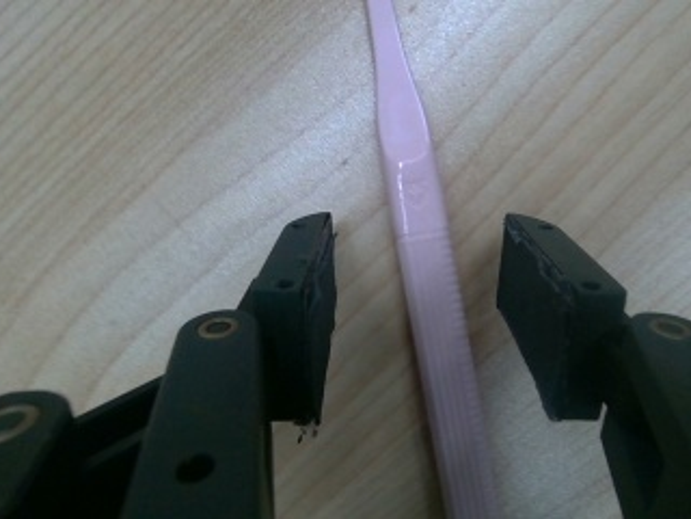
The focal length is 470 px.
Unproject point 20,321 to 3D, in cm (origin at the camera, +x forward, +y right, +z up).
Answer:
(12.2, -8.0, -1.5)

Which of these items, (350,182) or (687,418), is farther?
(350,182)

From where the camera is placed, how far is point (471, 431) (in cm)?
11.2

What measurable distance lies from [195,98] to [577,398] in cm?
10.5

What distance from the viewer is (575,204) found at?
0.109 meters

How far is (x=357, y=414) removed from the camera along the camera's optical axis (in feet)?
0.383

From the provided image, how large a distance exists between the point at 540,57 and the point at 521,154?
2.4 centimetres

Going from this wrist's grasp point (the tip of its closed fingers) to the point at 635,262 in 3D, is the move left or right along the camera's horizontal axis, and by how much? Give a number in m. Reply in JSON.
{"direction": "right", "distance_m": 0.051}

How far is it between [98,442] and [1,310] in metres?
0.076

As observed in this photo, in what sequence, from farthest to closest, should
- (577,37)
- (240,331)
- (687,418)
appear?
1. (577,37)
2. (240,331)
3. (687,418)

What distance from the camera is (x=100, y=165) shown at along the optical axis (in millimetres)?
118

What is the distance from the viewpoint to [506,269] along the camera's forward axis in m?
0.094

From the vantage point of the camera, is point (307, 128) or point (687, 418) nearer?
point (687, 418)

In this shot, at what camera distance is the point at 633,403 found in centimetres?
6.3

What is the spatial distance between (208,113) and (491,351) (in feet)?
0.294

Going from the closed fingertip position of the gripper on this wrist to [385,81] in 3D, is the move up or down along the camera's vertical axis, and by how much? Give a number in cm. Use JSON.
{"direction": "up", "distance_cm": 4.4}

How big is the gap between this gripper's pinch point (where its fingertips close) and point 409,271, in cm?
0.5

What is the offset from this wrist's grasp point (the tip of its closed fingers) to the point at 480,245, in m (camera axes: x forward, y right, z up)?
(0.002, 0.013, 0.005)

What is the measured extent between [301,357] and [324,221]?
3.4 cm

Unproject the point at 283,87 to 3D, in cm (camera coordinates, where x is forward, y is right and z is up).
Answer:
(11.4, -1.4, 4.1)

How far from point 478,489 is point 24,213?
0.130 meters

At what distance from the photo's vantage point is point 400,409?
0.116 m

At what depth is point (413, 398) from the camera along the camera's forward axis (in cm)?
11.5

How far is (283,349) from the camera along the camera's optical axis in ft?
0.250

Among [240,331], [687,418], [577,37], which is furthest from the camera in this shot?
[577,37]

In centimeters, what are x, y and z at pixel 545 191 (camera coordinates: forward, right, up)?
(11.0, 4.9, 1.7)
